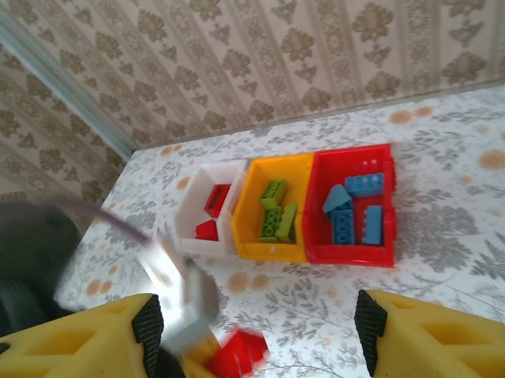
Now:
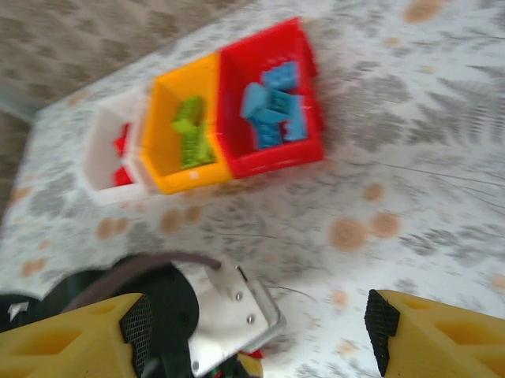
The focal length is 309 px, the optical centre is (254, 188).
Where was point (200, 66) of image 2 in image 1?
[296, 160]
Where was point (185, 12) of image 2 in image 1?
[282, 106]
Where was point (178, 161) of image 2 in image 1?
[259, 232]
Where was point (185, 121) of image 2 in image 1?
[271, 200]
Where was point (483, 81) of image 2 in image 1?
out of view
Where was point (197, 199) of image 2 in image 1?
[267, 269]
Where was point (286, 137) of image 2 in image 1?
[362, 239]
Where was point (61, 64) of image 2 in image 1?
[167, 120]
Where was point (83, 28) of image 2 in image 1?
[197, 100]
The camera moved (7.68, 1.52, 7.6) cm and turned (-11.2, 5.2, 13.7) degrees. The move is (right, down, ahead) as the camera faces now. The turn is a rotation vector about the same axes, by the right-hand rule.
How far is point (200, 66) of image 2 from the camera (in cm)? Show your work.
Same point in image 1: (296, 160)
Lens distortion: small
Corrected for the turn = (296, 160) rotated by (11.2, -5.2, -13.7) degrees = (254, 92)
Parallax in x = 254 - 200 = 54 px
Pixels from centre = 254 - 254 = 0 px
Depth = (focal length × move right - pixels from centre × move ahead) / parallax = (309 × 7.68 - 0 × 7.6) / 54 = (2373.12 - 0) / 54 = 2373.12 / 54 = 43.9 cm
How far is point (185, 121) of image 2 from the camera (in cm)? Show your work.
Same point in image 1: (271, 200)
Lens distortion: small
Corrected for the turn = (271, 200) rotated by (11.2, -5.2, -13.7) degrees = (238, 139)
Parallax in x = 238 - 185 = 53 px
Pixels from centre = 238 - 254 = -16 px
Depth = (focal length × move right - pixels from centre × move ahead) / parallax = (309 × 7.68 - (-16) × 7.6) / 53 = (2373.12 - (-121.6)) / 53 = 2494.72 / 53 = 47.1 cm
